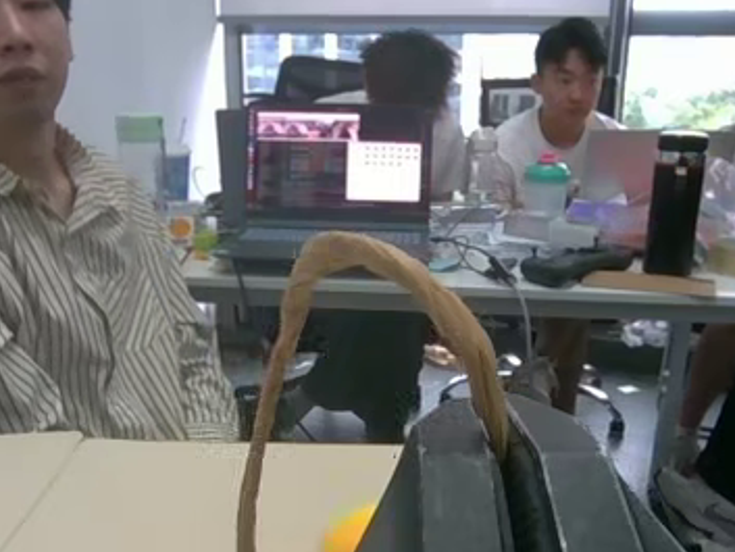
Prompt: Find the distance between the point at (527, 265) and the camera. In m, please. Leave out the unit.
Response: 1.25

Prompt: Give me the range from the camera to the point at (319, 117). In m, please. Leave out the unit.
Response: 1.43

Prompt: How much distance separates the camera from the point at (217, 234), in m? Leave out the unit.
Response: 1.45

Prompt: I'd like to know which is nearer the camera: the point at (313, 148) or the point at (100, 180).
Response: point at (100, 180)

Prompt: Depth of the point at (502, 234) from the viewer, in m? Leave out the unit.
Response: 1.49

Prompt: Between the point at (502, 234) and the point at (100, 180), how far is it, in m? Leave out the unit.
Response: 0.72

